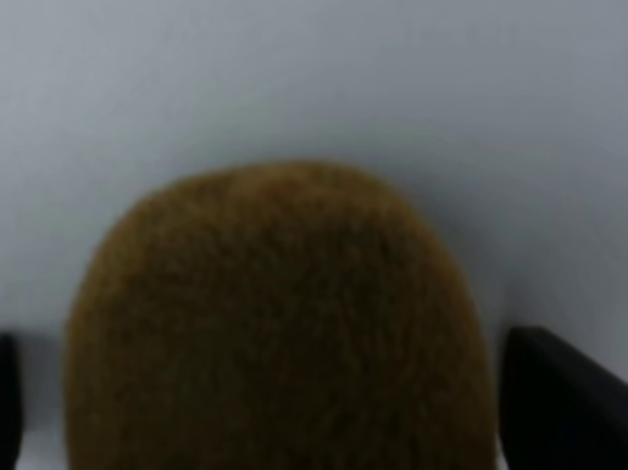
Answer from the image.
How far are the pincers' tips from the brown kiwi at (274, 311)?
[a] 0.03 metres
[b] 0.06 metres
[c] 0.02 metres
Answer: a
